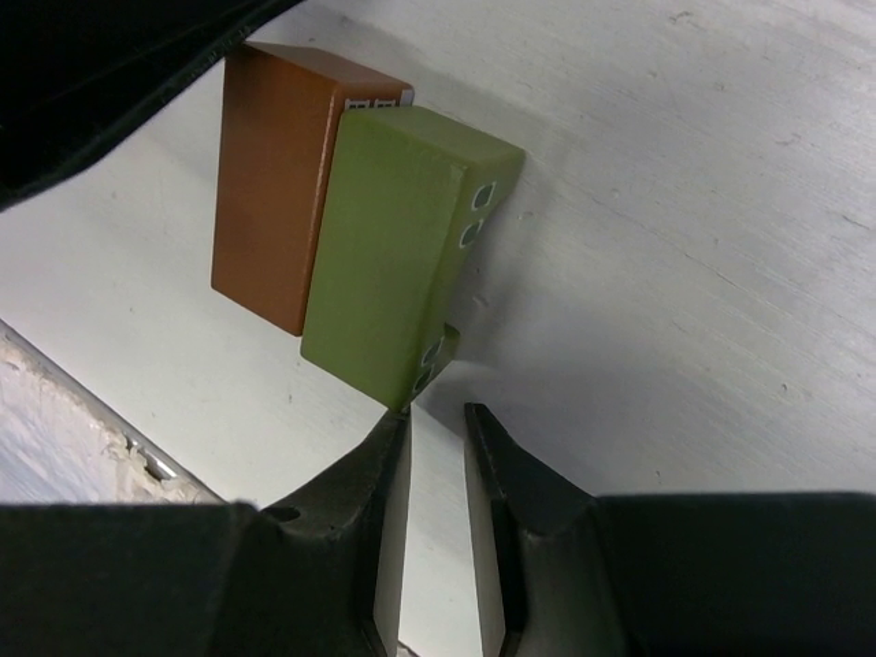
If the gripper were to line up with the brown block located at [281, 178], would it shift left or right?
Looks like left.
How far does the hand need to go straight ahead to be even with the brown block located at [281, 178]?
That'd be 0.7 inches.
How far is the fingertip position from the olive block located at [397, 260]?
Close to 2.1 inches.
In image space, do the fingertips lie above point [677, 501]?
Yes.
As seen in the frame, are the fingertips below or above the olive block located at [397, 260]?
The fingertips appear below the olive block located at [397, 260] in the frame.
